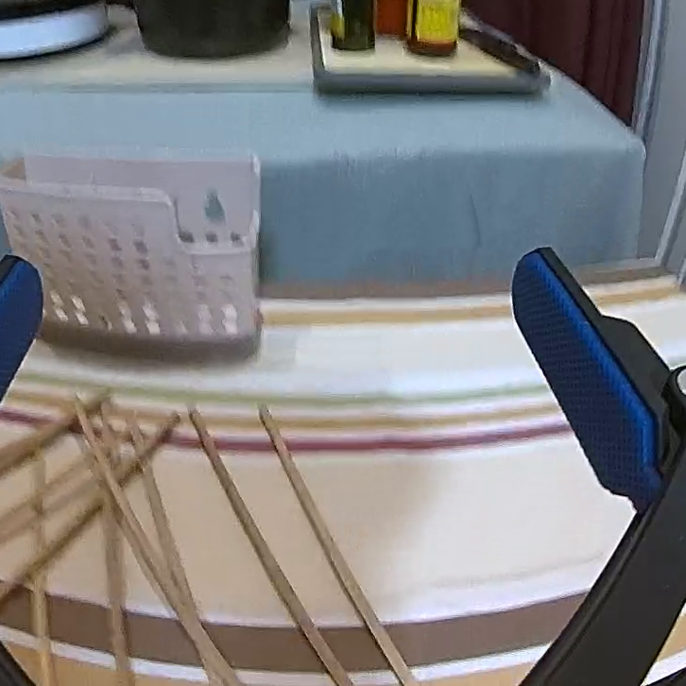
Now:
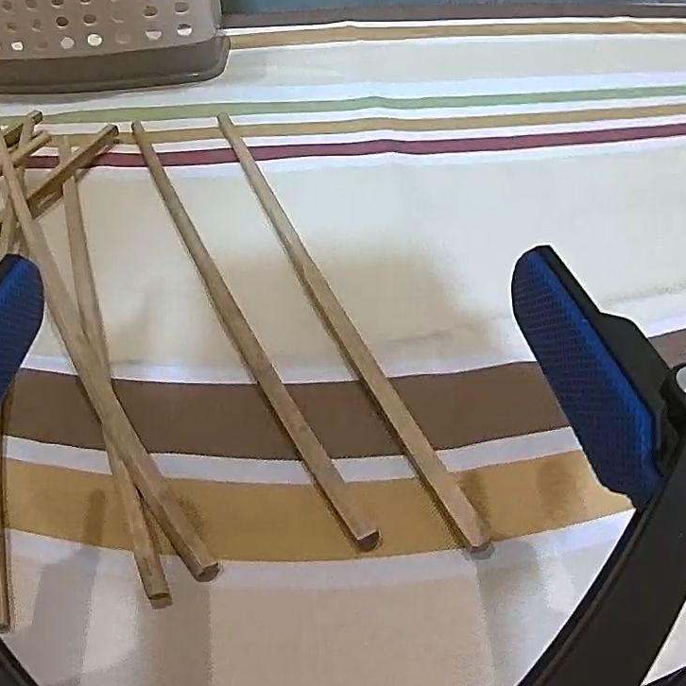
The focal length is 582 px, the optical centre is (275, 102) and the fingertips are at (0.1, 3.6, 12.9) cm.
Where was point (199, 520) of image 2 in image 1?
out of view
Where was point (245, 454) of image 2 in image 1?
[289, 670]
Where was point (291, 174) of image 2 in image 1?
[318, 467]
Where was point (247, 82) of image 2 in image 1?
[280, 371]
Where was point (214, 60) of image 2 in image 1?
[252, 344]
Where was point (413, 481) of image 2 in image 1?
[397, 685]
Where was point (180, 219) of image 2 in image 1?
[237, 504]
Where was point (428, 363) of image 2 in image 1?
[414, 615]
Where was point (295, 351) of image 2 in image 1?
[323, 604]
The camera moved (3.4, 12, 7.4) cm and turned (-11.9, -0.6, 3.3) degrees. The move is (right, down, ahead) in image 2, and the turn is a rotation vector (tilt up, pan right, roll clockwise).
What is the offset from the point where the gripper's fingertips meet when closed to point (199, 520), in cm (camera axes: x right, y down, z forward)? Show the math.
Same point in image 1: out of view, so can't triangulate
Estimated depth ≈ 13.0 cm
Right of the camera ≈ -2.1 cm
Down from the camera ≈ 11.6 cm
Offset = (right, down, depth) - fingertips = (-2.1, 11.6, 13.0) - (0.1, 3.6, 12.9) = (-2.2, 8.0, 0.1) cm
If I closed now, would that point be between the fingertips? no
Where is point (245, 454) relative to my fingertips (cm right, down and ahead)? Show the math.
Same point in image 1: (289, 670)
Lens distortion: too large to triangulate
Estimated depth ≈ 14.9 cm
Right of the camera ≈ -0.9 cm
Down from the camera ≈ 10.4 cm
Offset = (right, down, depth) - fingertips = (-0.9, 10.4, 14.9) - (0.1, 3.6, 12.9) = (-1.0, 6.8, 2.0) cm
If I closed now, would that point be between the fingertips? no
